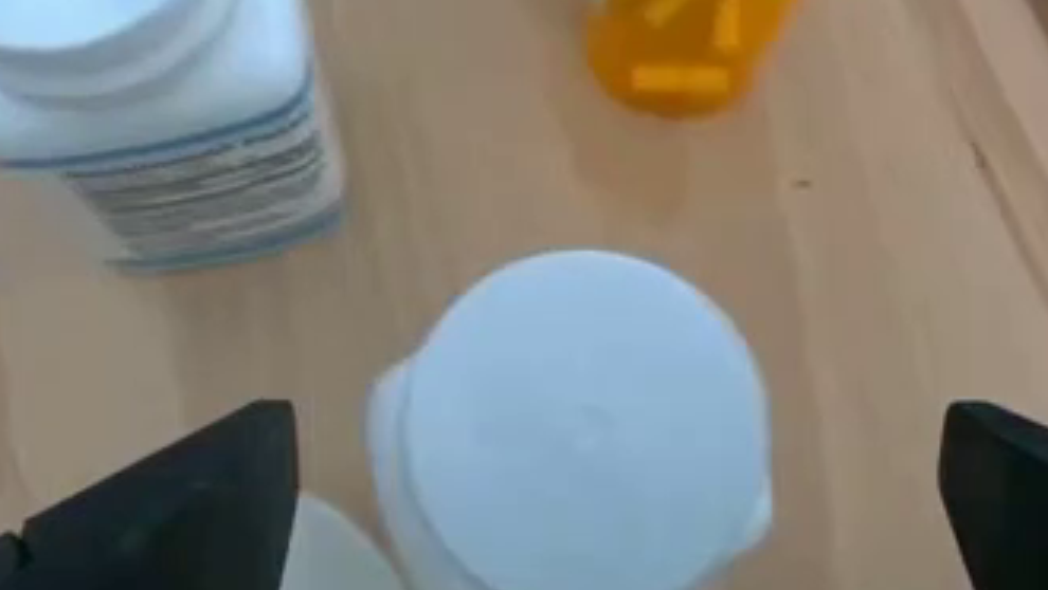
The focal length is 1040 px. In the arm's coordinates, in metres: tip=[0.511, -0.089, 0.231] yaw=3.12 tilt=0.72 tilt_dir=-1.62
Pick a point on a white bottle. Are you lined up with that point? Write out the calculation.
White bottle: at (576, 448)
Where the gripper would land, going straight down: (635, 440)
Offset right in the picture ≈ -0.006 m
Offset up in the picture ≈ 0.000 m
Picture right, in the arm's axes = (cos(yaw), sin(yaw)) = (cos(3.12), sin(3.12)) = (-1.000, 0.022)
Picture up, in the arm's axes = (-sin(yaw), cos(yaw)) = (-0.022, -1.000)
Move = offset right · picture right + offset up · picture up = -0.006 · (-1.000, 0.022) + 0.000 · (-0.022, -1.000) = (0.006, 0.000) m
New position = tip + move = (0.511, -0.089) + (0.006, 0.000) = (0.517, -0.089) m
Distance to move = √(0.006² + 0.000²) = 0.006 m
Lined up (within 0.02 m)? 0.006 < 0.02, so yes
